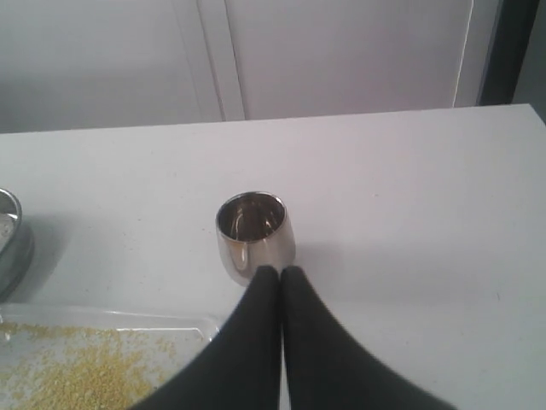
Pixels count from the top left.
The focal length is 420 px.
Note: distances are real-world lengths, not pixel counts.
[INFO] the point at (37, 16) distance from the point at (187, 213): 32.3 inches
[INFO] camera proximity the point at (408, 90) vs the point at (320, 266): the point at (320, 266)
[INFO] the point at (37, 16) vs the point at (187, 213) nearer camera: the point at (187, 213)
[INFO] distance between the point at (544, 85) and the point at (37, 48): 46.6 inches
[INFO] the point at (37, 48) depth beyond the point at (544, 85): 8.4 inches
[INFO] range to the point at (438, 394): 12.9 inches
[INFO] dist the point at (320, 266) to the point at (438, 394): 6.1 inches
